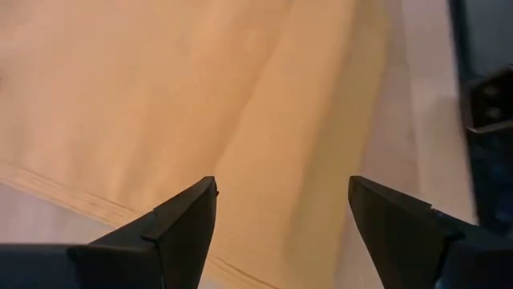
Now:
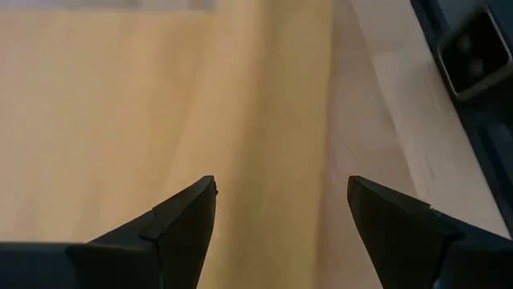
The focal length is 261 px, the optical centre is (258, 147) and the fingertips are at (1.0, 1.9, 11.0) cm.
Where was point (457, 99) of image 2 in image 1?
[472, 132]
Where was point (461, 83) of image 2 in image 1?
[478, 121]
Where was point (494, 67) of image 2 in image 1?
[510, 115]
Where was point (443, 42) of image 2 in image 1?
[473, 84]
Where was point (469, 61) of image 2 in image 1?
[489, 105]
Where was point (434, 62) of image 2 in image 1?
[459, 98]
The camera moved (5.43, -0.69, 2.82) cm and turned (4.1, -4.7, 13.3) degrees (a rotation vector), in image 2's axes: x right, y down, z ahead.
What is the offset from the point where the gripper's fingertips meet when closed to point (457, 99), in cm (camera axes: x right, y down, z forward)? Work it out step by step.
Same point in image 1: (472, 132)
Lens distortion: small
With the camera's turn undone = (472, 132) rotated by (-4.1, 4.7, -13.3) degrees = (500, 96)
Parallax in x = 500 - 457 = 43 px
Pixels from centre = 500 - 258 = 242 px
Depth = (focal length * move right - pixels from centre * move ahead) / parallax = (261 * 5.43 - 242 * 2.82) / 43 = (1417.23 - 682.44) / 43 = 734.79 / 43 = 17.1 cm
Right of the camera ~ 13.2 cm
Down from the camera ~ -3.2 cm
From the fingertips = (right, down, depth) - fingertips = (13.2, -3.2, 17.1) - (1.0, 1.9, 11.0) = (12.2, -5.1, 6.1) cm
Between the fingers? no
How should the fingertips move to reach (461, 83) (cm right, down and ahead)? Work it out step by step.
Same point in image 1: (478, 121)
Lens distortion: small
With the camera's turn undone = (478, 121) rotated by (-4.1, 4.7, -13.3) degrees = (503, 83)
Parallax in x = 503 - 461 = 42 px
Pixels from centre = 503 - 258 = 245 px
Depth = (focal length * move right - pixels from centre * move ahead) / parallax = (261 * 5.43 - 245 * 2.82) / 42 = (1417.23 - 690.9) / 42 = 726.33 / 42 = 17.3 cm
Right of the camera ~ 13.6 cm
Down from the camera ~ -4.3 cm
From the fingertips = (right, down, depth) - fingertips = (13.6, -4.3, 17.3) - (1.0, 1.9, 11.0) = (12.6, -6.2, 6.3) cm
Between the fingers? no
